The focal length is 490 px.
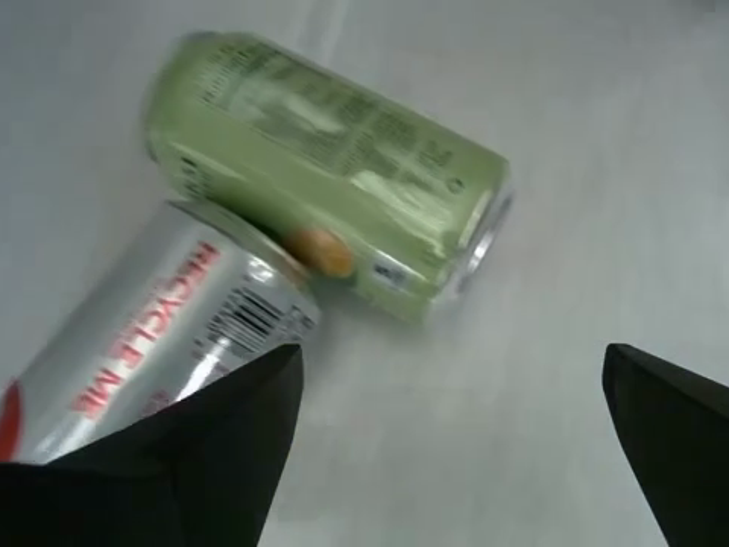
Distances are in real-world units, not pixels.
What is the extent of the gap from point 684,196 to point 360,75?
0.157 meters

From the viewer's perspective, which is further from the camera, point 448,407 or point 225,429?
point 448,407

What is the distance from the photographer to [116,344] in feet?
0.429

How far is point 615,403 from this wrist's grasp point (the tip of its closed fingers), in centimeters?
3.5

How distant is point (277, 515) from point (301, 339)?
0.230 feet

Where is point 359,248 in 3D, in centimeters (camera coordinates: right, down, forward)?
(-0.1, -0.7, 14.6)

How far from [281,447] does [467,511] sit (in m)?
0.111

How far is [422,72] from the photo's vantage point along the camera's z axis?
231 millimetres

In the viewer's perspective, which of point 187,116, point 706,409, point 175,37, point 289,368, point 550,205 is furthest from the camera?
point 175,37

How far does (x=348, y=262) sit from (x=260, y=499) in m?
0.079

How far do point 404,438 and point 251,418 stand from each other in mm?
115

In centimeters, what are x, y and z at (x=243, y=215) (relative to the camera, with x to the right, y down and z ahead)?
(-3.8, -1.8, 15.9)

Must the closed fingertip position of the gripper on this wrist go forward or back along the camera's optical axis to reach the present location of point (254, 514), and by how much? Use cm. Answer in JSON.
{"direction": "back", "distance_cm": 2.6}

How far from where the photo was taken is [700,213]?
20.5 centimetres

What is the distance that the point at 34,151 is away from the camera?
0.225 metres

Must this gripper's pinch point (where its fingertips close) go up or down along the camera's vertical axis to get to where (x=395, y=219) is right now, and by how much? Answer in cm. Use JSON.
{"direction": "up", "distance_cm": 3.6}

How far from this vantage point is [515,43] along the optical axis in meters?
0.234

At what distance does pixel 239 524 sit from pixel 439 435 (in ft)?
0.387

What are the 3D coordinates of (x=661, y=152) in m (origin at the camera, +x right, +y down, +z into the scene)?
(0.136, -0.056, 0.215)

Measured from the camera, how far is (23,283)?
0.679 ft

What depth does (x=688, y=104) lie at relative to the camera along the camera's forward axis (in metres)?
0.221

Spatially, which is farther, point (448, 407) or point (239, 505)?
point (448, 407)

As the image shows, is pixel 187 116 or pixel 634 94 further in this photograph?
pixel 634 94

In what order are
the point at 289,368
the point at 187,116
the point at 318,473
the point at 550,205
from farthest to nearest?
the point at 550,205 > the point at 318,473 > the point at 187,116 > the point at 289,368

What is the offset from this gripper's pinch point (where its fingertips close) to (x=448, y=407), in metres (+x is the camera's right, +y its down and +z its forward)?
(0.014, 0.031, 0.078)

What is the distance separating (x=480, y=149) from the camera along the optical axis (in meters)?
0.151

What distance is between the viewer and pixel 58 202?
217 mm
